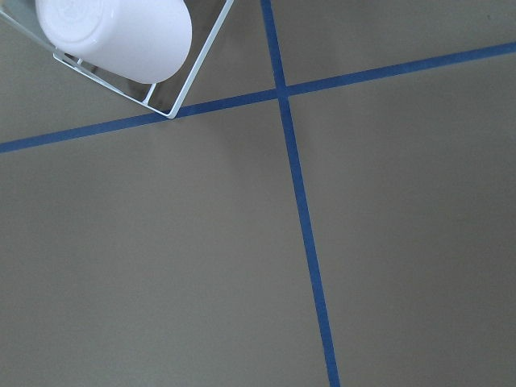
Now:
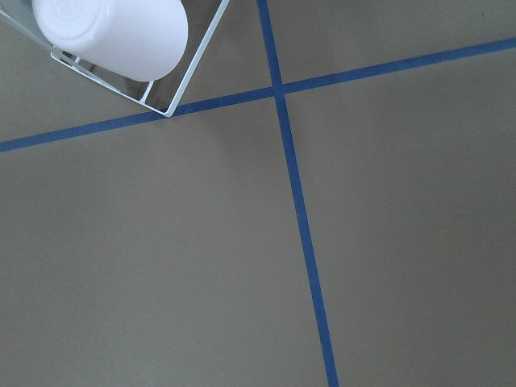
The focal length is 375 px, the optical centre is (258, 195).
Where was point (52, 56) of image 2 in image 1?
[54, 56]
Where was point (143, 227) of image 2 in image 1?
[145, 229]
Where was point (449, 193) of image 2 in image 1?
[453, 196]
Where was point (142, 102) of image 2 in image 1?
[144, 104]
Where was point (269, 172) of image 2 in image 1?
[272, 175]
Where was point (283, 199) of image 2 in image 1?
[286, 202]
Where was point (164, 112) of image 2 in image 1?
[167, 114]
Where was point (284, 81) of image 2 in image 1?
[287, 84]
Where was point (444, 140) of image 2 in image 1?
[448, 144]
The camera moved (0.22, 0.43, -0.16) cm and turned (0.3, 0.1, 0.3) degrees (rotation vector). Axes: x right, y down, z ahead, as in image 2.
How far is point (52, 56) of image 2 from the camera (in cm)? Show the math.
Same point in image 1: (54, 56)
Lens distortion: small
Corrected for the turn = (54, 56) rotated by (-0.3, -0.1, -0.3) degrees = (53, 59)
Shift in y = 59 - 56 = 3 px, too small to triangulate
Depth ≈ 37.6 cm
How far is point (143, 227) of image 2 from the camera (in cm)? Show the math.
Same point in image 1: (145, 229)
Lens distortion: small
Corrected for the turn = (145, 229) rotated by (-0.3, -0.1, -0.3) degrees = (144, 232)
Shift in y = 232 - 227 = 5 px, too small to triangulate
Depth ≈ 38.0 cm
